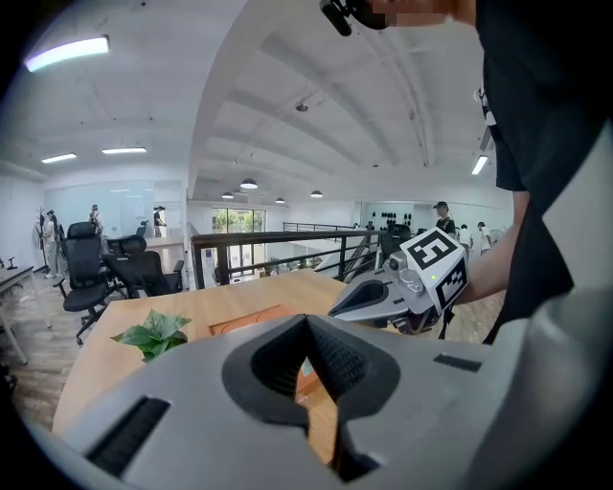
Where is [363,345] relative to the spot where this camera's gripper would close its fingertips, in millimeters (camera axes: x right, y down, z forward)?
(20, -3, -49)

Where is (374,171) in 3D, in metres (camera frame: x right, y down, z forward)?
(2.635, -2.896, 5.059)

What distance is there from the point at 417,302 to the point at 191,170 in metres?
3.80

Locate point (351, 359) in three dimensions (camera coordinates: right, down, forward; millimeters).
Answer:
(22, 58, 60)

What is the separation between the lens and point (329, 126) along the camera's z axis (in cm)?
307.8

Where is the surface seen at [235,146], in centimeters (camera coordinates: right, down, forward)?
(-219.7, -300.3, 365.3)

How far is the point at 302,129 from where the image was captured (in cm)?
314.6

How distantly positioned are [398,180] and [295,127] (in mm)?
4062

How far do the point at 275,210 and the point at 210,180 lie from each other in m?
3.33

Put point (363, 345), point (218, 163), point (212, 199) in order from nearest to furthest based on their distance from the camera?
point (363, 345) < point (218, 163) < point (212, 199)

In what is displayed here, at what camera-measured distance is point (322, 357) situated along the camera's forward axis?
0.08 m

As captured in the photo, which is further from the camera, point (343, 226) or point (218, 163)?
point (343, 226)

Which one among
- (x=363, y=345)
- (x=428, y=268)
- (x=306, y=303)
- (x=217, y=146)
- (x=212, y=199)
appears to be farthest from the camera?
(x=212, y=199)

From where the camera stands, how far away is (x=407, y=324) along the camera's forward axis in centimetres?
16.0

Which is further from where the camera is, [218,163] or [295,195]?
[295,195]

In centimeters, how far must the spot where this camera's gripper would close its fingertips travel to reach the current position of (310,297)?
60.3

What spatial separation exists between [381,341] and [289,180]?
688.2cm

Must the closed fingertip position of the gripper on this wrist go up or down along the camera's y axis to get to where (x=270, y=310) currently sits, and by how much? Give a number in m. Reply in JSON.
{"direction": "down", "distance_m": 0.159}

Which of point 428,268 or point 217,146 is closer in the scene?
point 428,268

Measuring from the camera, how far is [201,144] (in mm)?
1526

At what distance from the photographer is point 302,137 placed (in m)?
3.57

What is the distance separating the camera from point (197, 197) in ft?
17.41

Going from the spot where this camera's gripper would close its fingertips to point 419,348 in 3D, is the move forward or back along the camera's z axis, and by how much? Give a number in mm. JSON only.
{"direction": "back", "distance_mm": 63}

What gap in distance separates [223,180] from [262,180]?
1.83 meters

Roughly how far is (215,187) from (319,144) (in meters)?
4.87

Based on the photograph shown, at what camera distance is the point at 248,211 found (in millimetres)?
6115

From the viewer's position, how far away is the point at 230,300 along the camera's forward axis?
581 millimetres
